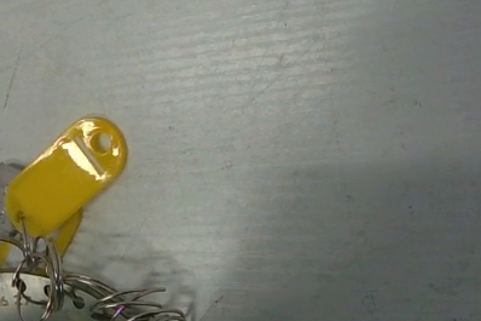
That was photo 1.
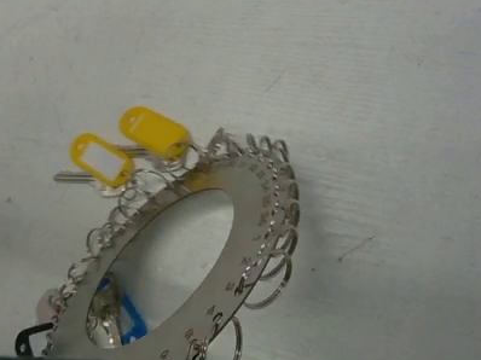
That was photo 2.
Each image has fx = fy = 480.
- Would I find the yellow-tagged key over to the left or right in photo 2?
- Left
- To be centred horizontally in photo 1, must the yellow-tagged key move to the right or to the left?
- Right
